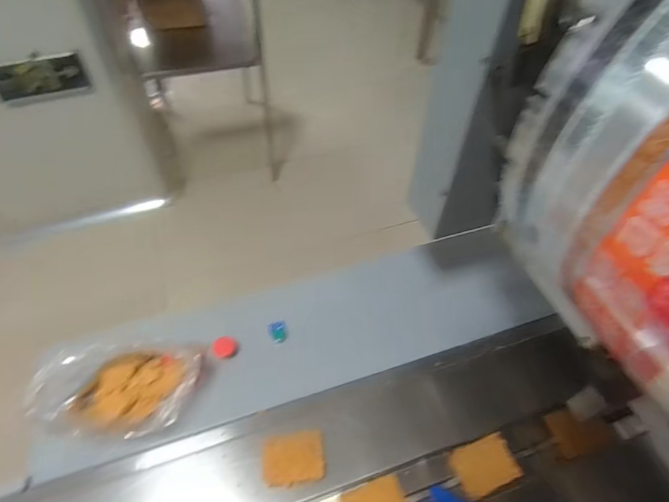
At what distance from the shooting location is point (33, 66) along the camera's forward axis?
4.929 ft

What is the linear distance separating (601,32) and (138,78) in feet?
6.33

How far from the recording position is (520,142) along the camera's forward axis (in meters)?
0.26

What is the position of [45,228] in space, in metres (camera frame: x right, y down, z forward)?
(-1.289, -0.101, 1.917)

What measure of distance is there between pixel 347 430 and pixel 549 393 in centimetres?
53.9

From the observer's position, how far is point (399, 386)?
1116mm

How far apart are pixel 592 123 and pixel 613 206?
0.140 ft

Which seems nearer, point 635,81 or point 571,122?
point 635,81

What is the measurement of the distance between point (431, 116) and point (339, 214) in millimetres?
1518

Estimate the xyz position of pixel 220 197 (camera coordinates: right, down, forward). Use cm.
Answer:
(-58.2, -27.4, 219.3)

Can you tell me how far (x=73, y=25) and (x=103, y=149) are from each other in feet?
1.75

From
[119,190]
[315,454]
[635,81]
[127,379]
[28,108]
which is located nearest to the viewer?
[635,81]

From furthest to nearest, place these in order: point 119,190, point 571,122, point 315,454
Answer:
1. point 119,190
2. point 315,454
3. point 571,122

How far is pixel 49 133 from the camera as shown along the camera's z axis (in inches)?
69.63

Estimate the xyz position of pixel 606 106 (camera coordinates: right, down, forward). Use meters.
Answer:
(0.131, -0.069, 0.207)

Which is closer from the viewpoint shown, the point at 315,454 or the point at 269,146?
the point at 315,454

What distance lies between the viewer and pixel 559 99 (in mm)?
230

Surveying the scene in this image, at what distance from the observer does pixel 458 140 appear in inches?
22.49

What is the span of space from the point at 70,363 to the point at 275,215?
158.6 centimetres

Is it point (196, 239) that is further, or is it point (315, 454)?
point (196, 239)

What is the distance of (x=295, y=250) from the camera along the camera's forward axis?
220.0 cm

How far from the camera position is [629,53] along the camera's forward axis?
0.644 feet

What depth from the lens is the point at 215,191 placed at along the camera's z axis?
85.97 inches
